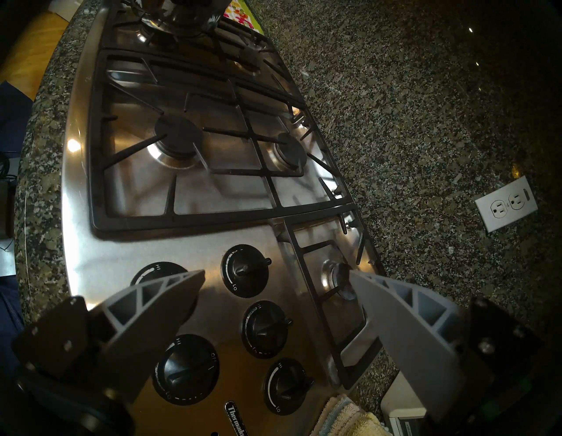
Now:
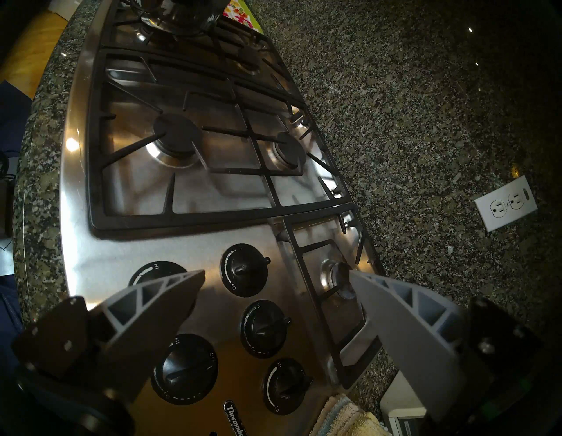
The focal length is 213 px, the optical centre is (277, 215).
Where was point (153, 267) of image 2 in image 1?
[154, 268]
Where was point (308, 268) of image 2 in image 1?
[309, 269]
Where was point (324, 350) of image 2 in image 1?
[324, 350]
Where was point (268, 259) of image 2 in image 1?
[269, 260]
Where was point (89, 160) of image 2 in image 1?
[91, 161]
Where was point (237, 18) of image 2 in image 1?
[238, 18]
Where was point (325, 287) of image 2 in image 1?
[326, 287]
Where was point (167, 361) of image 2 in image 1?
[169, 362]
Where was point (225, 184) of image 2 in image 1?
[226, 184]
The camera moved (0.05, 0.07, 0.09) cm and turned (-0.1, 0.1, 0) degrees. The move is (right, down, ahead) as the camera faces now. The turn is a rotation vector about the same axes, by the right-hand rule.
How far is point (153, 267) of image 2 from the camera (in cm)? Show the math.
Same point in image 1: (154, 268)
Lens distortion: too large to triangulate
Estimated depth ≈ 20.6 cm
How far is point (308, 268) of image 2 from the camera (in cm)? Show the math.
Same point in image 1: (309, 269)
Lens distortion: small
With the camera's turn undone = (309, 269) rotated by (0.1, -0.1, 0) degrees = (309, 269)
Disparity in x = 309 - 308 = 1 px, too small to triangulate
Estimated depth ≈ 33.2 cm
